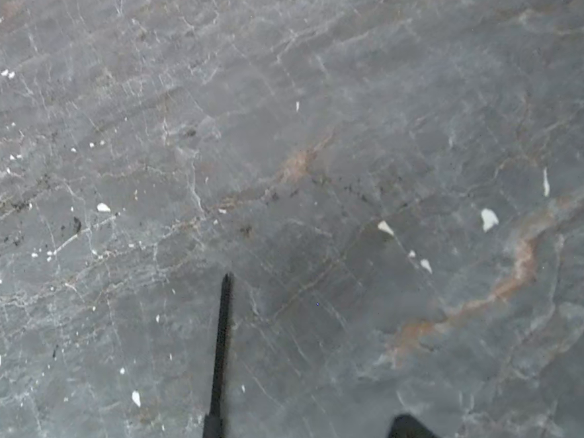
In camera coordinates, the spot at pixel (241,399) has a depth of 0.224 meters.
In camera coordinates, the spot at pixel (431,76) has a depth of 0.289 meters.
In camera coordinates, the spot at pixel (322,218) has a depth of 0.257 meters.
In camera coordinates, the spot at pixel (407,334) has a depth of 0.237 meters.
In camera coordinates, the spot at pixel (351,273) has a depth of 0.247 meters.
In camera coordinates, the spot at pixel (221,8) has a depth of 0.314 meters.
